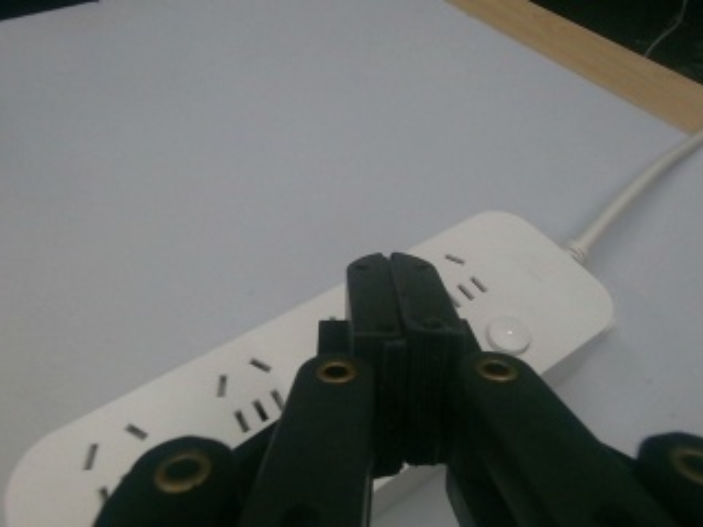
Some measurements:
> What depth does the camera see the spot at pixel (284, 192) at? Round it.
26 centimeters
> At which pixel can you see a round button, and how far away, in cm?
(508, 332), 17 centimeters
> Can the camera see the strip right now? Answer yes or no.
yes
> Let me know the depth of the spot at pixel (106, 152). Round it.
28 centimeters
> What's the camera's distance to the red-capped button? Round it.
not in this picture
